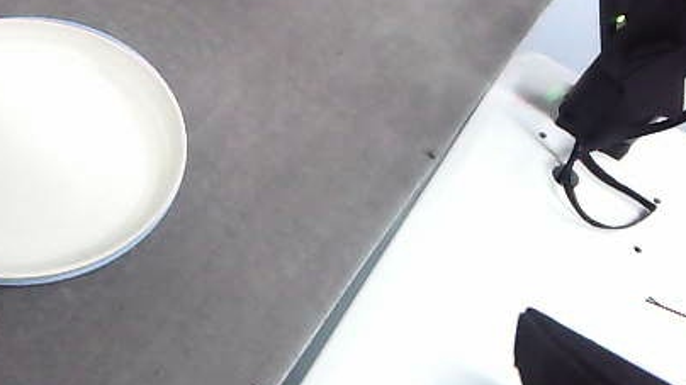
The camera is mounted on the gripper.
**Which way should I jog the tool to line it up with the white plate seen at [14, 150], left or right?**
left

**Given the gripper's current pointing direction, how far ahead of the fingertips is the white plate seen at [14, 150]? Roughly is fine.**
14 in

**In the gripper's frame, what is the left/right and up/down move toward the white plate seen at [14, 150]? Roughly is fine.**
left: 6 in, down: 4 in

